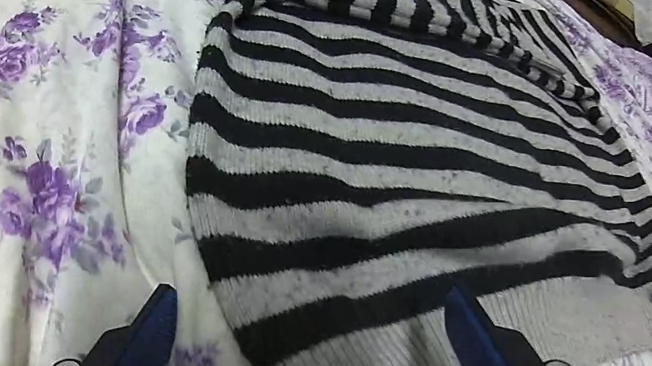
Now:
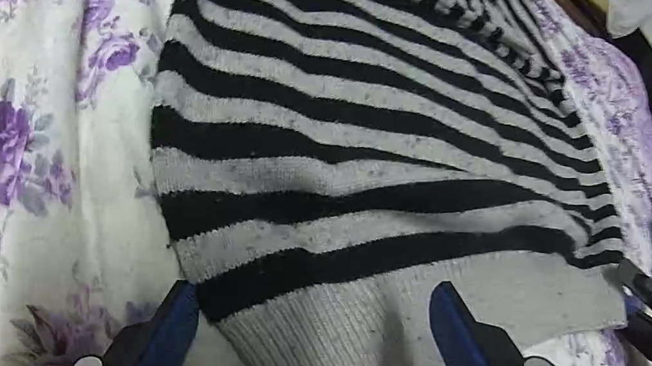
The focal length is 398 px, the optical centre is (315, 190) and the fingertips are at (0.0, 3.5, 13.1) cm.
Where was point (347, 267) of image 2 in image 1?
[389, 310]
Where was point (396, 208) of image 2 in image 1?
[436, 246]
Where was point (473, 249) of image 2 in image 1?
[518, 280]
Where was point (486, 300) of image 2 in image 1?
[535, 330]
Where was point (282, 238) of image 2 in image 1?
[321, 286]
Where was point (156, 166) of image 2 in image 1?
[194, 214]
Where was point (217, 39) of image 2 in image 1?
[246, 90]
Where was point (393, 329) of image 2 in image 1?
out of view
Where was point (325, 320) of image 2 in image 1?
[368, 364]
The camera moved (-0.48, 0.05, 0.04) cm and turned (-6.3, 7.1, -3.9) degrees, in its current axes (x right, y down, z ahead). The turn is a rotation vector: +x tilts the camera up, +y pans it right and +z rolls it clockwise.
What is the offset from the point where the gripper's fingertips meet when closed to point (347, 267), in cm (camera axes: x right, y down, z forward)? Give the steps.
Match in image 1: (389, 310)
Lens distortion: too large to triangulate
Depth by eye ≈ 13.9 cm
Right of the camera = (x − centre x) × depth ÷ focal length = (347 − 315) × 13.9 ÷ 398 = 1.1 cm
Down from the camera = (y − centre y) × depth ÷ focal length = (267 − 190) × 13.9 ÷ 398 = 2.7 cm
Offset = (right, down, depth) − fingertips = (1.1, 2.7, 13.9) − (0.0, 3.5, 13.1) = (1.1, -0.8, 0.8) cm
If I closed now, would that point be between the fingertips? maybe
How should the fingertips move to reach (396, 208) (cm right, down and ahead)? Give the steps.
Match in image 1: (436, 246)
Lens distortion: too large to triangulate
Depth by eye ≈ 16.1 cm
Right of the camera = (x − centre x) × depth ÷ focal length = (396 − 315) × 16.1 ÷ 398 = 3.3 cm
Down from the camera = (y − centre y) × depth ÷ focal length = (208 − 190) × 16.1 ÷ 398 = 0.7 cm
Offset = (right, down, depth) − fingertips = (3.3, 0.7, 16.1) − (0.0, 3.5, 13.1) = (3.3, -2.8, 3.0) cm
If I closed now, would that point be between the fingertips? no
